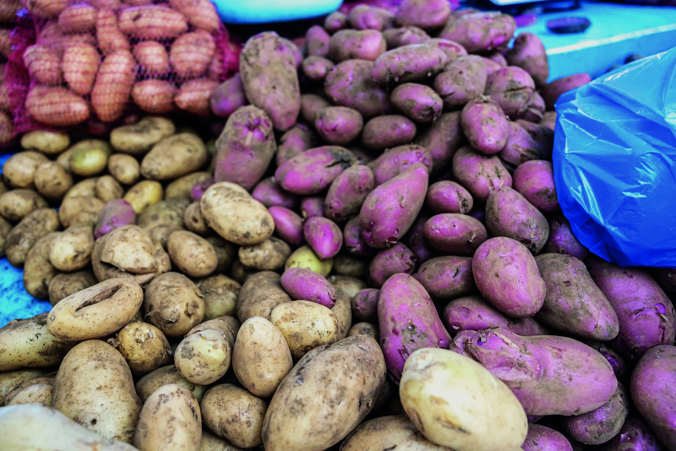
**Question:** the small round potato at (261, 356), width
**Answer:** 5.1 centimeters

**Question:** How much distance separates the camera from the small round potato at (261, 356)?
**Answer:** 38.8 centimeters

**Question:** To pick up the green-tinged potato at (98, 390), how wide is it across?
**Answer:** 6.7 centimeters

